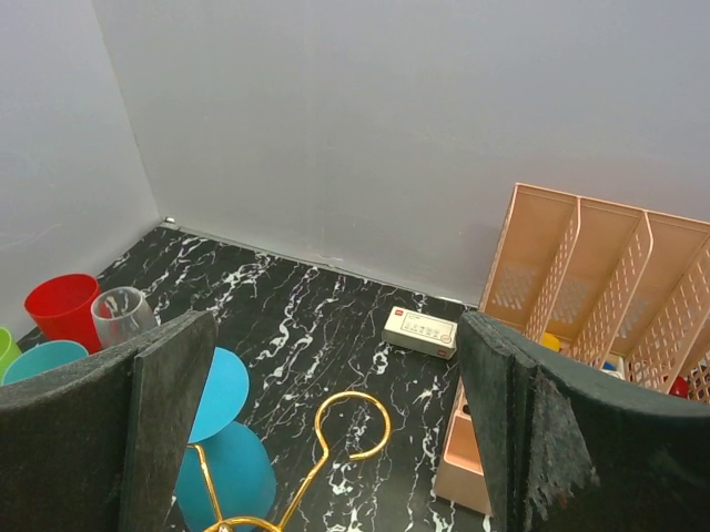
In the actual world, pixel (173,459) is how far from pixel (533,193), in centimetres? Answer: ~56.5 centimetres
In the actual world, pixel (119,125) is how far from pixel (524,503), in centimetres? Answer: ~92.9 centimetres
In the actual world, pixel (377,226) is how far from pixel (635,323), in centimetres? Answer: ~43.7 centimetres
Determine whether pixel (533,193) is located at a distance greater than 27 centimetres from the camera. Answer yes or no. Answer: Yes
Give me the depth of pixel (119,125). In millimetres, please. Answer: ~819 millimetres
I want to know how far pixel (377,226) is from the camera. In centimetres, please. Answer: ~79.9 centimetres
